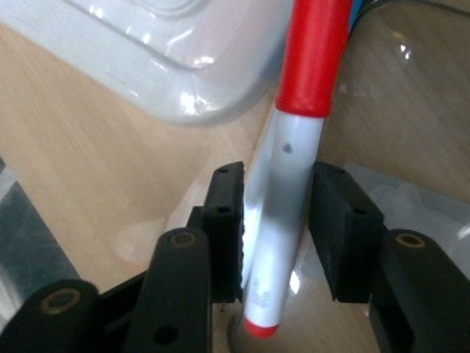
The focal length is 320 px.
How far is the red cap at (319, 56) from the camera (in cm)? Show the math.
True size ≈ 1.5 cm
Edge pixels: (285, 50), (340, 60)
Apparent size = sqrt((340 - 285)^2 + (60 - 50)^2) = 56 px
Distance from the camera = focal length * true size / apparent size = 320 * 1.5 / 56 = 8.6 cm
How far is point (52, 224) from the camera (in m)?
0.17
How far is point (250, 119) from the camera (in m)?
0.13
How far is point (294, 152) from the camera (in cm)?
9.1
